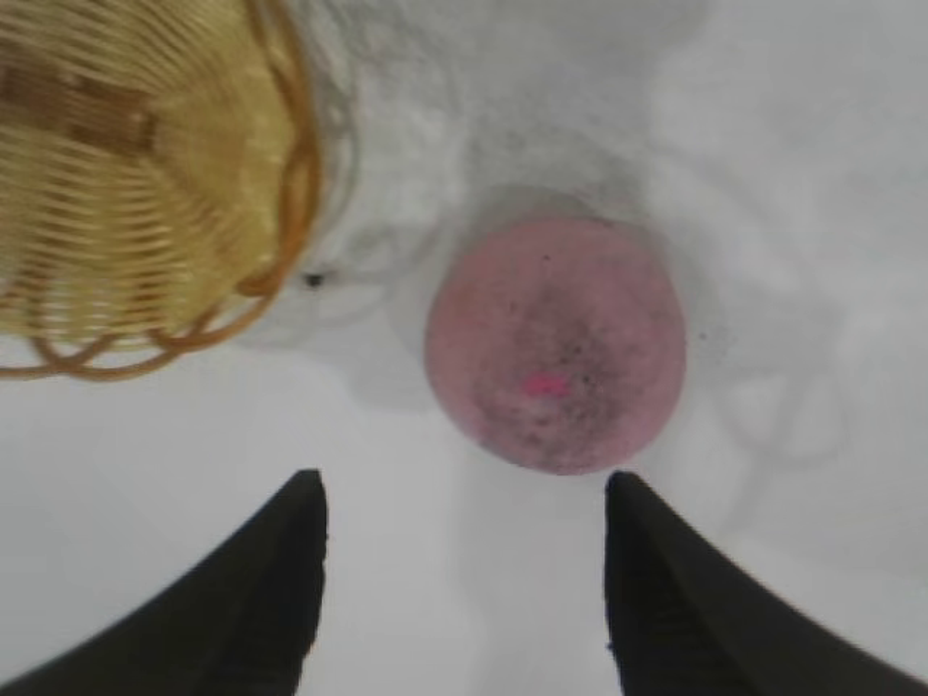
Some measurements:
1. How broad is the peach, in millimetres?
Maybe 61 mm.
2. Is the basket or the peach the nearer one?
It looks like the peach is nearer.
